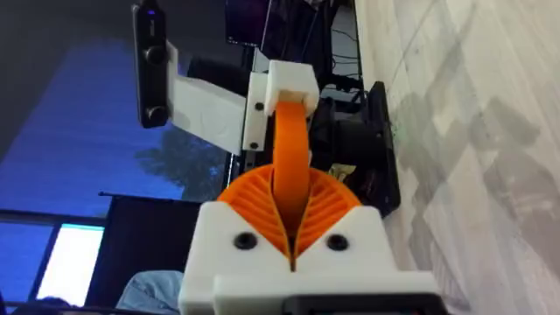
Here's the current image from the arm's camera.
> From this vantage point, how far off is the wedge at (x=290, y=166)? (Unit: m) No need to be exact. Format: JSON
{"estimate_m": 0.17}
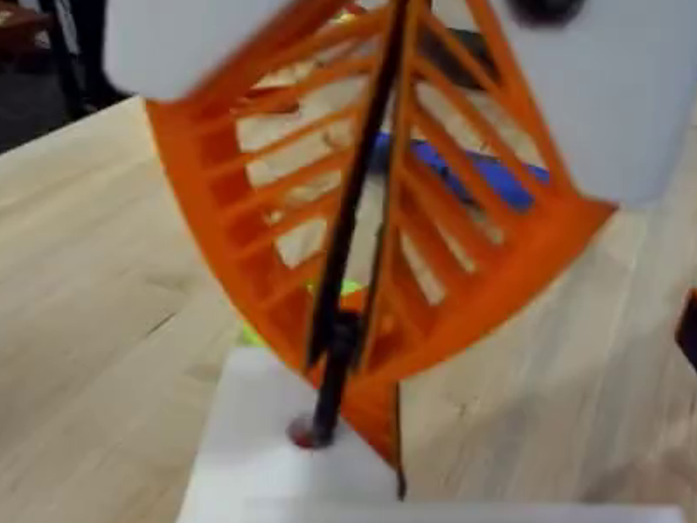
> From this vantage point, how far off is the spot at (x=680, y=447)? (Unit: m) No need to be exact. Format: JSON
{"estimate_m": 0.35}
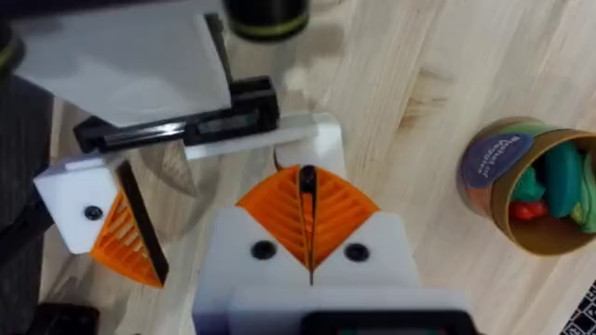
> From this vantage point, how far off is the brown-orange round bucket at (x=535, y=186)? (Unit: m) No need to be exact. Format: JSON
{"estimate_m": 0.36}
